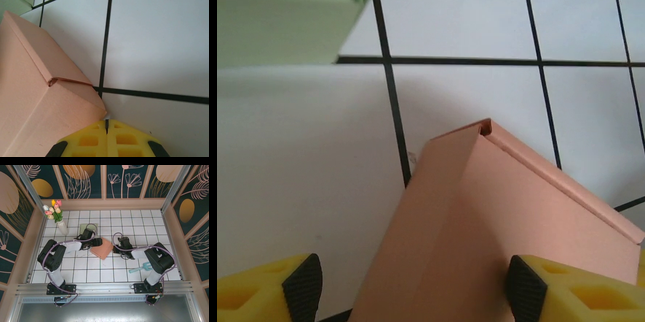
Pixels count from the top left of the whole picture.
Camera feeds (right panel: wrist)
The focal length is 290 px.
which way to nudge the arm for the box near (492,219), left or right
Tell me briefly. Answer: To center on the box near (492,219), the arm must translate right.
